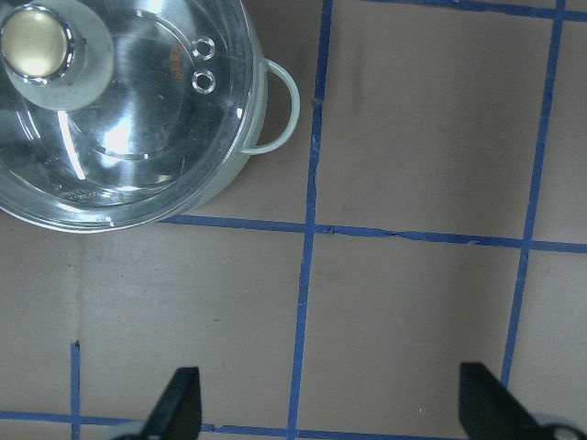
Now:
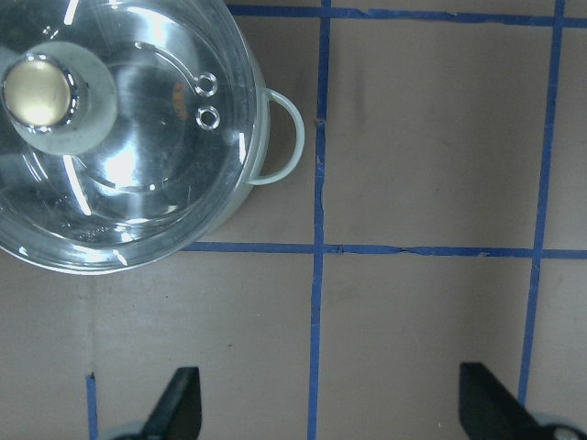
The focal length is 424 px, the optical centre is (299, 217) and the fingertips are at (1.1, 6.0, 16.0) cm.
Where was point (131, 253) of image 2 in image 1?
[121, 215]
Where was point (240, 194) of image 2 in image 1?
[233, 165]
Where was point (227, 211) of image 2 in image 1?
[219, 180]
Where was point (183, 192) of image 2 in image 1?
[177, 162]
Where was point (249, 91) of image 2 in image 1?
[247, 58]
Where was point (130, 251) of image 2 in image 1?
[120, 213]
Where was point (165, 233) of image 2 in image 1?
[156, 197]
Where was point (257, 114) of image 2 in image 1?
[253, 82]
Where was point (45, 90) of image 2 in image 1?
[42, 41]
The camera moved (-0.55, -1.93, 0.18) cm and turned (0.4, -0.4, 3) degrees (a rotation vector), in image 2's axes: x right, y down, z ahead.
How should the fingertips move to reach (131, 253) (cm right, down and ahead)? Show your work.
Same point in image 1: (121, 215)
Lens distortion: small
Without the rotation = (121, 215) rotated by (-0.4, 0.4, -3) degrees = (125, 227)
Disparity in y = 227 - 253 = -26 px
Pixels from centre = 227 - 217 = 10 px
Depth = (focal length × move down - pixels from centre × move ahead) / disparity = (424 × (-1.93) - 10 × 0.18) / (-26) = (-818.32 - 1.8) / (-26) = -820.12 / (-26) = 31.5 cm
Right of the camera = (x - centre x) × depth / focal length = (131 - 299) × 31.5 / 424 = -12.5 cm
Down from the camera = (y - centre y) × depth / focal length = (253 - 217) × 31.5 / 424 = 2.7 cm
Offset = (right, down, depth) - fingertips = (-12.5, 2.7, 31.5) - (1.1, 6.0, 16.0) = (-13.6, -3.3, 15.5) cm
Between the fingers? no
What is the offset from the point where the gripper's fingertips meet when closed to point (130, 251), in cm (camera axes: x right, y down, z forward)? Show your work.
Same point in image 1: (120, 213)
Lens distortion: small
Without the rotation = (120, 213) rotated by (-0.4, 0.4, -3) degrees = (124, 225)
Disparity in y = 225 - 251 = -26 px
Pixels from centre = 225 - 217 = 8 px
Depth = (focal length × move down - pixels from centre × move ahead) / disparity = (424 × (-1.93) - 8 × 0.18) / (-26) = (-818.32 - 1.44) / (-26) = -819.76 / (-26) = 31.5 cm
Right of the camera = (x - centre x) × depth / focal length = (130 - 299) × 31.5 / 424 = -12.6 cm
Down from the camera = (y - centre y) × depth / focal length = (251 - 217) × 31.5 / 424 = 2.5 cm
Offset = (right, down, depth) - fingertips = (-12.6, 2.5, 31.5) - (1.1, 6.0, 16.0) = (-13.7, -3.5, 15.5) cm
Between the fingers? no
